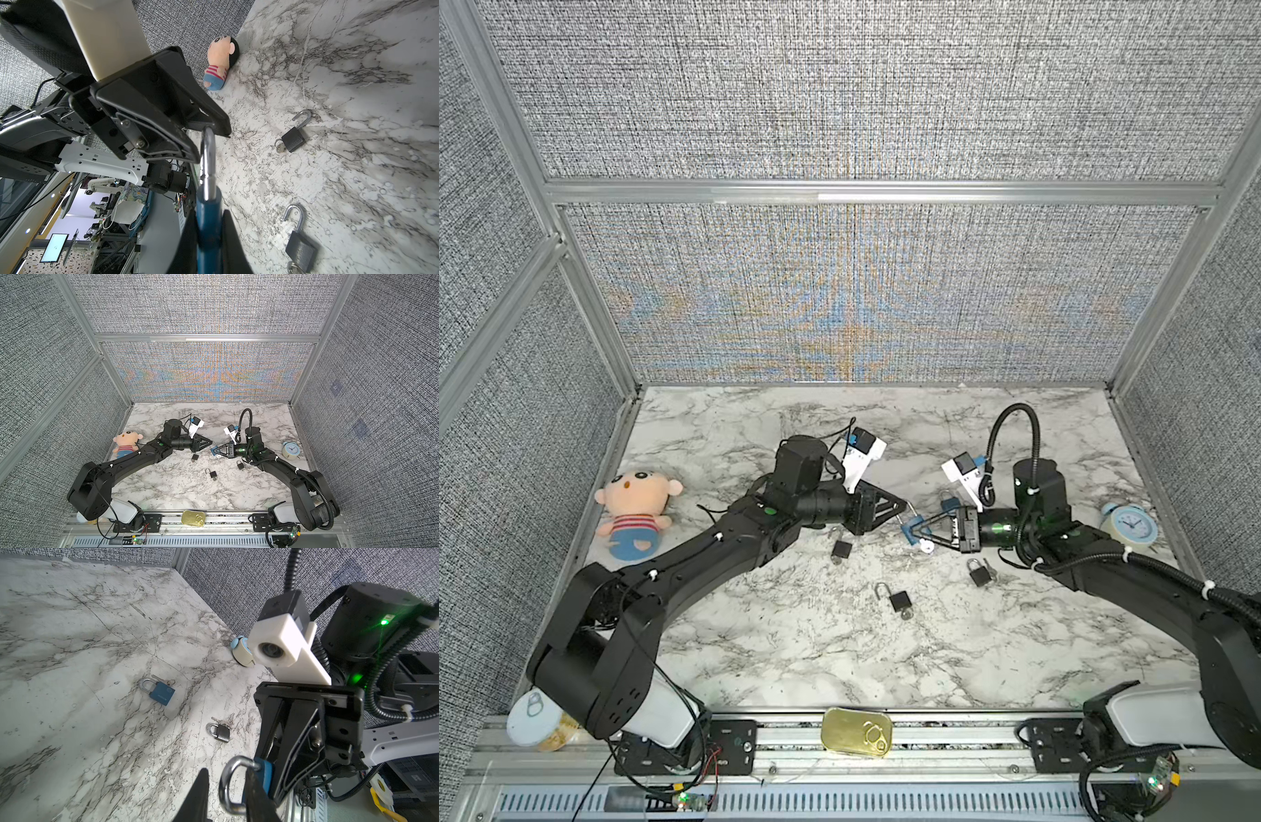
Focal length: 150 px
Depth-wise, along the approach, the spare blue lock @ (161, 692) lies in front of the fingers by 200 millimeters.
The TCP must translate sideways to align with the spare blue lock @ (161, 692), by 120 millimeters to the left.
